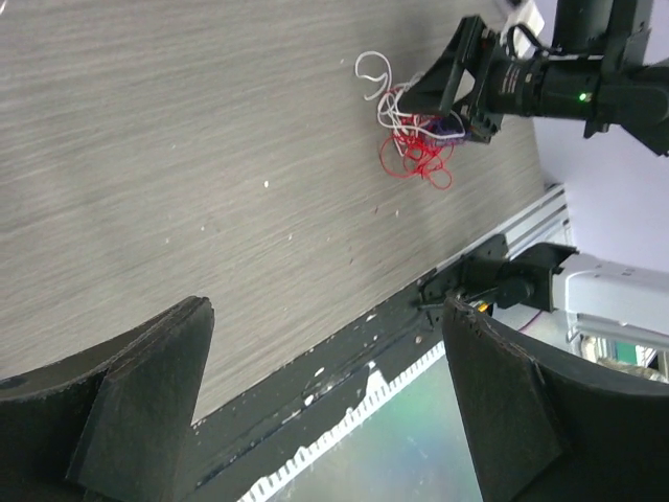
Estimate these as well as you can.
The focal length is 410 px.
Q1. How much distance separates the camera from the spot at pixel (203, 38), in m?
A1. 0.38

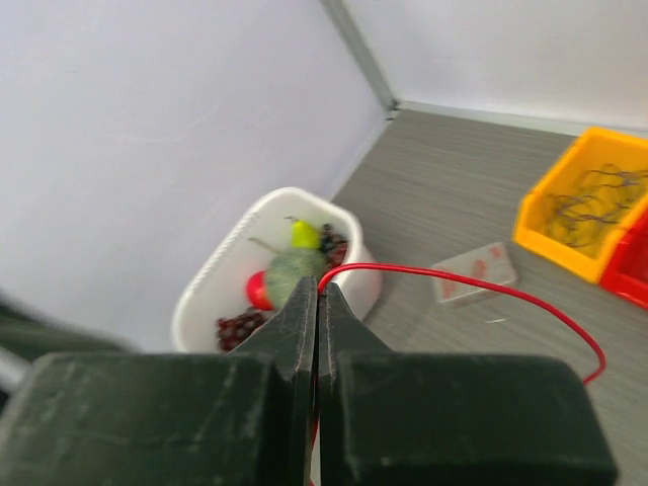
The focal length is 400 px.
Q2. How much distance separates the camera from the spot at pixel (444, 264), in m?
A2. 0.61

